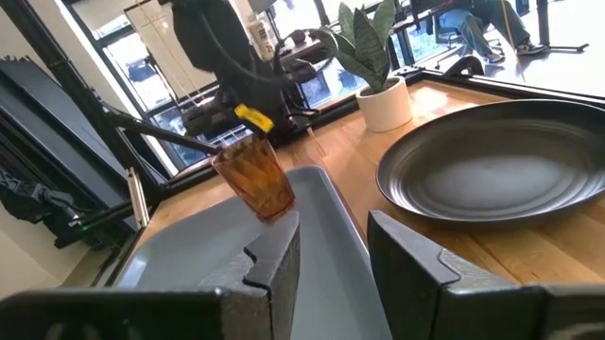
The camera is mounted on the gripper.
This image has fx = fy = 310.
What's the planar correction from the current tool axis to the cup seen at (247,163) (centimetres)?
Left: 9 centimetres and down: 8 centimetres
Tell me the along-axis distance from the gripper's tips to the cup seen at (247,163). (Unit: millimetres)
298 millimetres
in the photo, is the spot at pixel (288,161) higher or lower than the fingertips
Higher
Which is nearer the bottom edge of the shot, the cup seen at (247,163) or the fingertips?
The fingertips
